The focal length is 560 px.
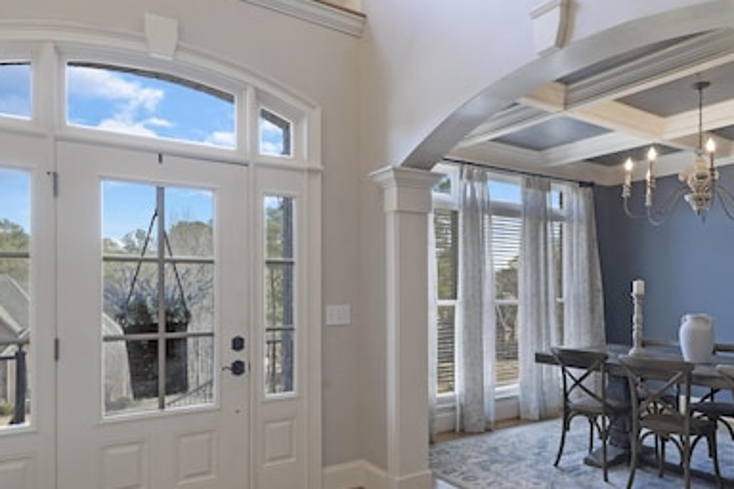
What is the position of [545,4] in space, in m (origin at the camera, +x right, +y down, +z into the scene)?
(0.80, -1.05, 2.49)

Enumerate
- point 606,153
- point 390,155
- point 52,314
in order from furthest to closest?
point 606,153 → point 390,155 → point 52,314

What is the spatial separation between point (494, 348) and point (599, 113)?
240 centimetres

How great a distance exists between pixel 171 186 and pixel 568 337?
425cm

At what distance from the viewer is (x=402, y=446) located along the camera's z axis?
3441 mm

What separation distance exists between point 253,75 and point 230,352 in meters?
1.65

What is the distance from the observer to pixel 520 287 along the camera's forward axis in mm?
5568

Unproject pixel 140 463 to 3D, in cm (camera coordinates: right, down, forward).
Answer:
(-120, 119, 316)

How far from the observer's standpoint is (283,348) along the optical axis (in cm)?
358

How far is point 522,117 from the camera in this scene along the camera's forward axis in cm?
431

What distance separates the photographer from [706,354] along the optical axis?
3.57 meters

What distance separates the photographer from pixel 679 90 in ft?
12.9

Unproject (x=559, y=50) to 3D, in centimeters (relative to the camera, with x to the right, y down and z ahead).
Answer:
(85, -84, 244)

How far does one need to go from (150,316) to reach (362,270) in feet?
4.25

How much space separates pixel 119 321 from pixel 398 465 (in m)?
1.78

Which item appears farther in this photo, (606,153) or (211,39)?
(606,153)

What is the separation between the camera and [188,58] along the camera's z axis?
11.1 ft

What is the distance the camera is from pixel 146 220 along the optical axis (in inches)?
129

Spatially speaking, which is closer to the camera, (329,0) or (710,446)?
(710,446)

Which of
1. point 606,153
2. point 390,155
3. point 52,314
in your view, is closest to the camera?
point 52,314

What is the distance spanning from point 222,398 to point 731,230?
15.7ft

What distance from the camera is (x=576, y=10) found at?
240cm
